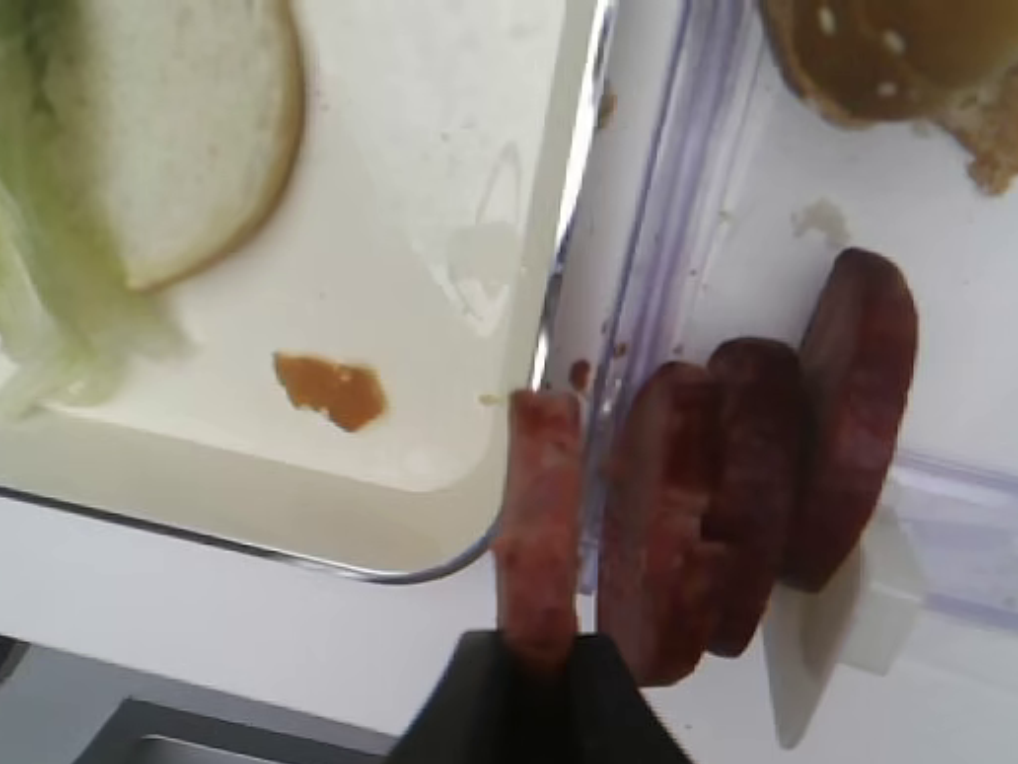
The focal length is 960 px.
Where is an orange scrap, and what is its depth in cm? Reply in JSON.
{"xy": [328, 387], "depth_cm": 21.2}
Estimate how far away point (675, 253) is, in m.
0.19
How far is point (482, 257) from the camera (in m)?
0.20
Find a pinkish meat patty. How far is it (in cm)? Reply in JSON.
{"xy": [545, 522], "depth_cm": 11.6}
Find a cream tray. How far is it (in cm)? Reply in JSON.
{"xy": [438, 178], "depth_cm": 19.2}
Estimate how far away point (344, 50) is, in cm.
18.6
